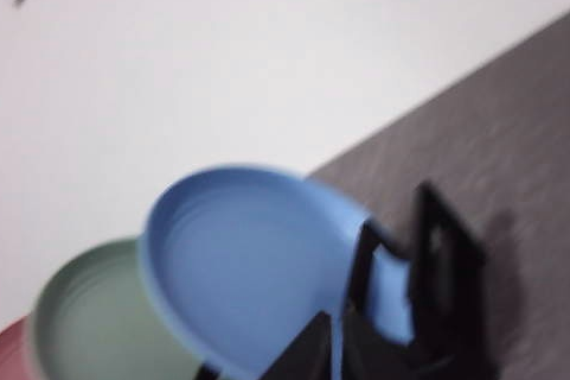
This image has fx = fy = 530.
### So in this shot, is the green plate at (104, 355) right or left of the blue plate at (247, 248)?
Left.

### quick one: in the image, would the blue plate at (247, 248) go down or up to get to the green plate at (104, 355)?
Down.

